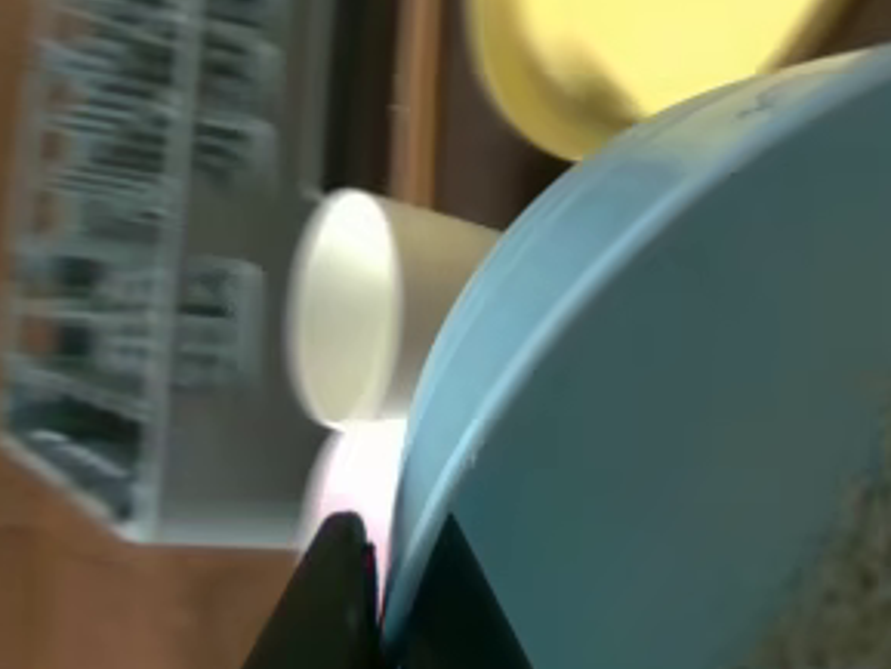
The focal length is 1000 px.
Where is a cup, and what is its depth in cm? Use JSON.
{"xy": [390, 254], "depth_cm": 31.2}
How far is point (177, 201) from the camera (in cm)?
46.4
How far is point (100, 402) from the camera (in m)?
0.850
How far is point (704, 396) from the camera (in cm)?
13.6
